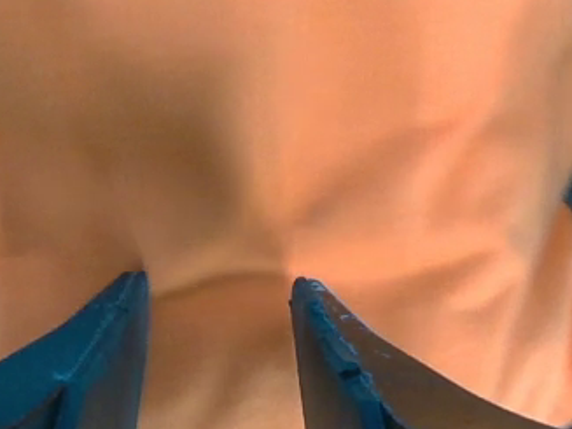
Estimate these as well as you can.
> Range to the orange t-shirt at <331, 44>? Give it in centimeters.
16 cm
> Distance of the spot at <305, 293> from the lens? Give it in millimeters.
133 mm
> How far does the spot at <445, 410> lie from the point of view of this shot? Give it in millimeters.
79 mm
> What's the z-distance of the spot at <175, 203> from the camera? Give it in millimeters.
158 mm
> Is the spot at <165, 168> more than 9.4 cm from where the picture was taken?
Yes
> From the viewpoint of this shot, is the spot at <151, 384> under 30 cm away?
Yes
